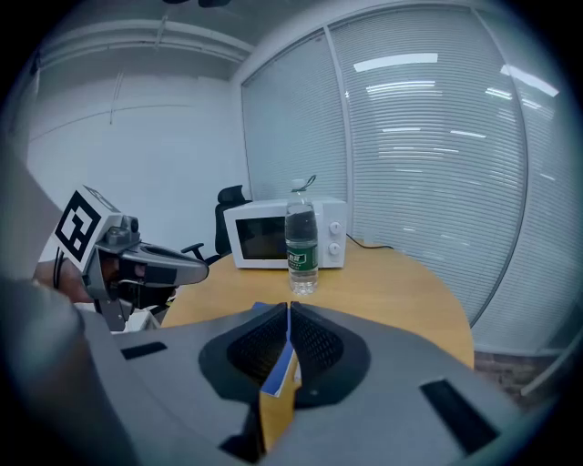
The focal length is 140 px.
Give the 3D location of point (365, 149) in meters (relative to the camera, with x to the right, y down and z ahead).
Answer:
(0.428, -0.486, 0.666)

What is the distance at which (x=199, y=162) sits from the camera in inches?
44.91

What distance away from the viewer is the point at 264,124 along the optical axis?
3.522 ft

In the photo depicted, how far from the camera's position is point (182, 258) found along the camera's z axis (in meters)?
0.157

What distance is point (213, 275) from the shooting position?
51.4cm

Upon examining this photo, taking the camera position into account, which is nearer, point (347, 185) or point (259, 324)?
point (259, 324)

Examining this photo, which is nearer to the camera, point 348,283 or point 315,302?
point 315,302

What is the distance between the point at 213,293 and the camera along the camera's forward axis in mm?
411

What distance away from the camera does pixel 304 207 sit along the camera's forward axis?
0.324 meters

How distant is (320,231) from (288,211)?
0.165m

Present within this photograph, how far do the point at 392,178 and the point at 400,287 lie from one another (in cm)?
57.4

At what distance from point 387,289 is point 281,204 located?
44.1cm

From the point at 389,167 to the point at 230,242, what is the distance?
0.872m

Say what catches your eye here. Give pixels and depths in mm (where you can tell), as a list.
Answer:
- water bottle (301,238)
- white microwave (274,234): 478 mm

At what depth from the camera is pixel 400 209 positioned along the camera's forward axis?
0.639 meters

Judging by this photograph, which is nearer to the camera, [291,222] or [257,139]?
[291,222]

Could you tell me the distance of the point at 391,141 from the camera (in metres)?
0.563

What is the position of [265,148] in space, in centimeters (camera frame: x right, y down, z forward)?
(-24.5, -80.0, 116.3)
